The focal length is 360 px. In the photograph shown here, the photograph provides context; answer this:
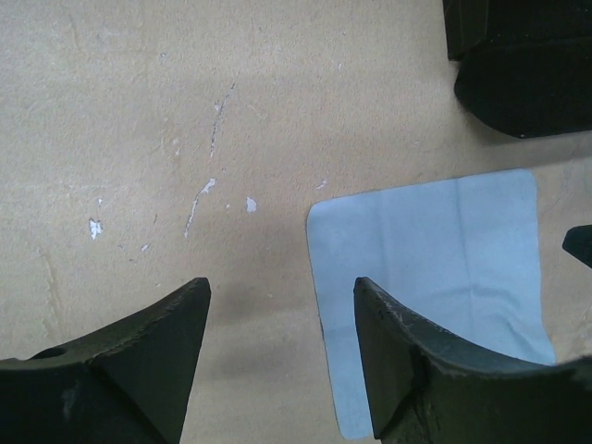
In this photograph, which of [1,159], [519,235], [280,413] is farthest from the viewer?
[519,235]

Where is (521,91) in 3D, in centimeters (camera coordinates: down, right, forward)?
(-7.2, 11.8, 19.0)

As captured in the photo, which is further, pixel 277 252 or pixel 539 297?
pixel 539 297

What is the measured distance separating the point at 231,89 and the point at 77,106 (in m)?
0.068

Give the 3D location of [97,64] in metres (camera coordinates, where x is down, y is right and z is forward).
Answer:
(-0.070, -0.089, 0.156)

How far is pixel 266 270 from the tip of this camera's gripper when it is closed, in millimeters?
34

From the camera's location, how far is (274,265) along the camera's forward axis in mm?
181

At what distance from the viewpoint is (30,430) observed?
0.175 ft

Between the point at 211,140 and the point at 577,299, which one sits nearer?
the point at 211,140

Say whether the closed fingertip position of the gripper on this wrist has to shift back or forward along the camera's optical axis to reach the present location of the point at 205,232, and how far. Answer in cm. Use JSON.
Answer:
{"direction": "forward", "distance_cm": 2.4}

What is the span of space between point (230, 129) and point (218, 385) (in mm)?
127

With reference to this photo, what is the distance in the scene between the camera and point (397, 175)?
0.624 ft

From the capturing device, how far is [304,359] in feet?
0.621

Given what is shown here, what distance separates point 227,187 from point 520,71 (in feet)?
0.551

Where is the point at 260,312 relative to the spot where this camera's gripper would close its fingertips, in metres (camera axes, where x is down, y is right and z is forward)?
(0.019, -0.012, 0.034)

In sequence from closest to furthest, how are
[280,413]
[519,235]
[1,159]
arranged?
[1,159] < [280,413] < [519,235]

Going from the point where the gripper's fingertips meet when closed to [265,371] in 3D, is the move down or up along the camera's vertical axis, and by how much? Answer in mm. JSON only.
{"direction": "down", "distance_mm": 51}

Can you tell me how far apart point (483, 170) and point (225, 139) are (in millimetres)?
142

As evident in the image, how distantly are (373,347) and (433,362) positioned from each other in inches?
1.89

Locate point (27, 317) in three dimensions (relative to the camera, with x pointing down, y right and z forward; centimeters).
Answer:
(4.2, -12.3, 16.0)

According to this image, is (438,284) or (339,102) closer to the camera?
(339,102)

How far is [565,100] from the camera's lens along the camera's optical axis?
188 millimetres

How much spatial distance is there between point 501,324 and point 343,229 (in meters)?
0.116

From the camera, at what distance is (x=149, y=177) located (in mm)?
165

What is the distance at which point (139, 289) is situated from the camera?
169 millimetres

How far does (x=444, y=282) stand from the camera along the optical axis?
0.202 meters

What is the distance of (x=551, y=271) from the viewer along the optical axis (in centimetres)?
21.7
